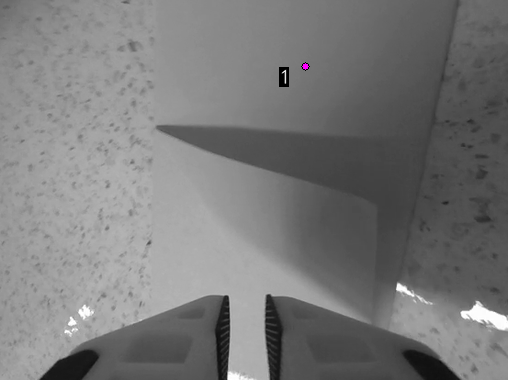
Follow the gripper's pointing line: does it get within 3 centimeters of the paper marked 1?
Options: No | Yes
No
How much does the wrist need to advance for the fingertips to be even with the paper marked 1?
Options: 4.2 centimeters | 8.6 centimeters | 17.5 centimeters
4.2 centimeters
